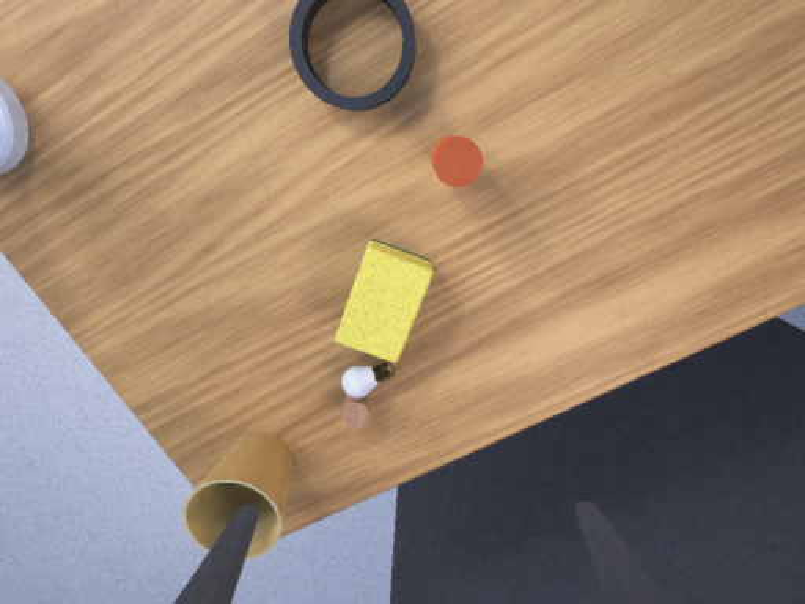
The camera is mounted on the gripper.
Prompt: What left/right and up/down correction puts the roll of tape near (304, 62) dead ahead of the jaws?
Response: It needs 8.2 centimeters left and 15.2 centimeters up.

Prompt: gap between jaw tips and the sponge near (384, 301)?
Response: About 28.2 centimeters straight-line.

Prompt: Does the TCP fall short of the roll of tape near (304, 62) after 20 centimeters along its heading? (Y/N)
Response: Y

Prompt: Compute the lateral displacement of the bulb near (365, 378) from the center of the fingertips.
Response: About 4.1 centimeters left, I think.

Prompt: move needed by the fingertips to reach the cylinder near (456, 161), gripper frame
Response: Looks like 3.1 centimeters right, 8.4 centimeters up and 24.1 centimeters forward.

